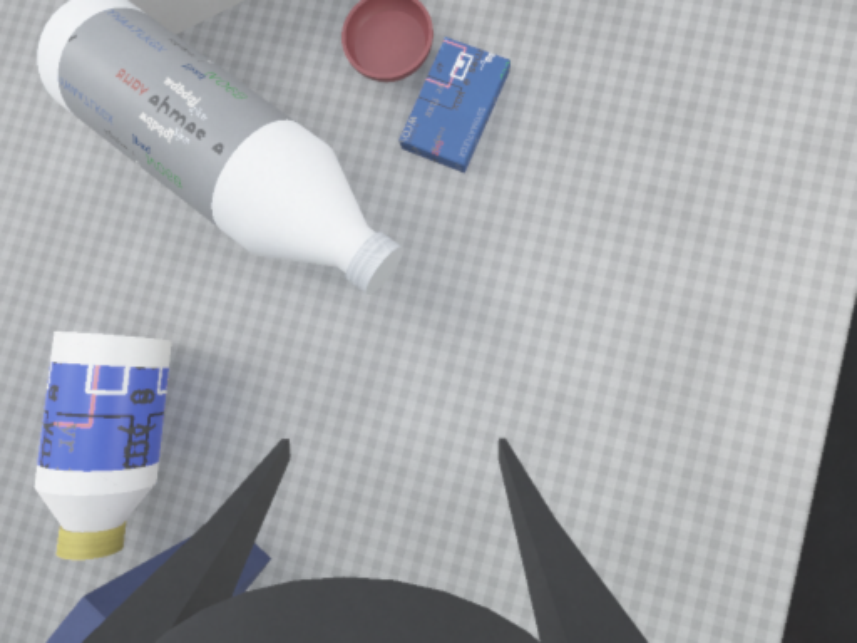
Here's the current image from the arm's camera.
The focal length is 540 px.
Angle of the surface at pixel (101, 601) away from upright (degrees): 1°
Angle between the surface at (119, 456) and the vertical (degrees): 37°
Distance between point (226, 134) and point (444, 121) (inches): 4.6 inches
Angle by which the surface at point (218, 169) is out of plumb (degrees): 72°
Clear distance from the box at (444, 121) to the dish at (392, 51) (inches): 0.2 inches
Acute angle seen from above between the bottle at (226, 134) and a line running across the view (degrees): 37°
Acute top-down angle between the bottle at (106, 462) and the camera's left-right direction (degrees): 86°
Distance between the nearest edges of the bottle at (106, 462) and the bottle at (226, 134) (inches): 2.6 inches
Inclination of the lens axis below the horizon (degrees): 82°
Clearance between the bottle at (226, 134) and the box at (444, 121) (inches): 1.5 inches
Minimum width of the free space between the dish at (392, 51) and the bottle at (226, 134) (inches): 2.1 inches
